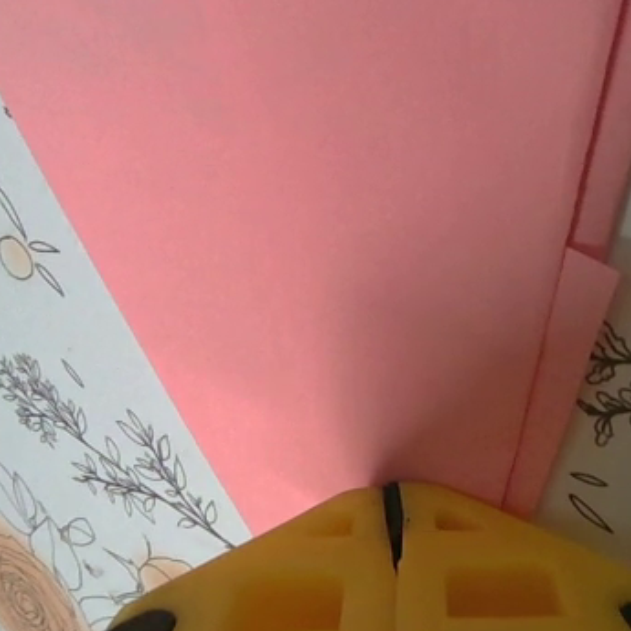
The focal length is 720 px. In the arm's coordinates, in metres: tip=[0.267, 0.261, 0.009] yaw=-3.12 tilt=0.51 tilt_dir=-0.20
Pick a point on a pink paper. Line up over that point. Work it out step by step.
Pink paper: at (295, 52)
Spot straight below the gripper: (400, 519)
Offset right in the picture ≈ -0.011 m
Offset up in the picture ≈ 0.060 m
Picture right, in the arm's axes = (cos(yaw), sin(yaw)) = (cos(-3.12), sin(-3.12)) = (-1.000, -0.022)
Picture up, in the arm's axes = (-sin(yaw), cos(yaw)) = (0.022, -1.000)
Move = offset right * picture right + offset up * picture up = -0.011 * (-1.000, -0.022) + 0.060 * (0.022, -1.000) = (0.012, -0.060) m
New position = tip + move = (0.267, 0.261) + (0.012, -0.060) = (0.279, 0.201) m
Length of the move = sqrt(0.012^2 + (-0.060)^2) = 0.061 m
Lined up before moving (within 0.02 m)? 0.061 >= 0.02, so no
